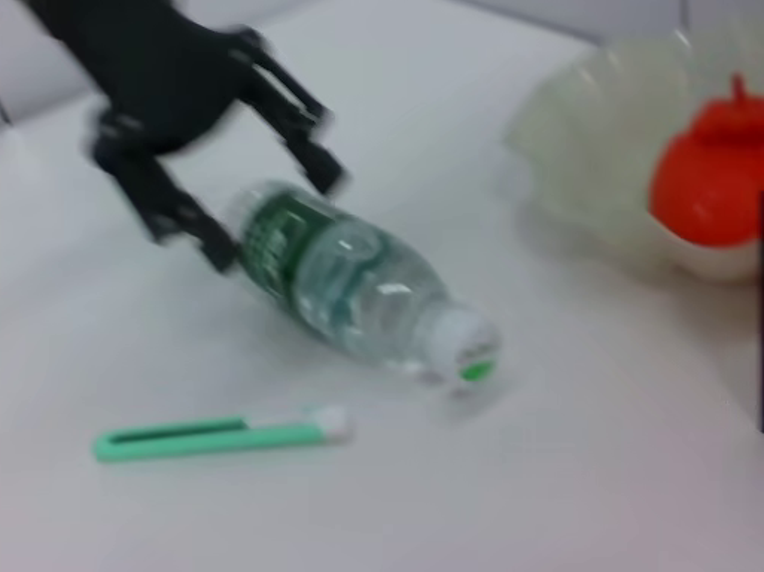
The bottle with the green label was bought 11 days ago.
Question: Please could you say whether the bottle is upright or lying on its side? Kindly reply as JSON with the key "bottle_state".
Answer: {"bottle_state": "lying on its side"}

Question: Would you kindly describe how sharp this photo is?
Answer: The photo is rather blurry, with soft edges throughout.

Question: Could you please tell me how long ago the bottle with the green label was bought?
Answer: 11 days ago

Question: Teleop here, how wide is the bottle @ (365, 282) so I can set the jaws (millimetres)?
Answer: 64 mm

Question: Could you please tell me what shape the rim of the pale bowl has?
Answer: Wavy, scalloped

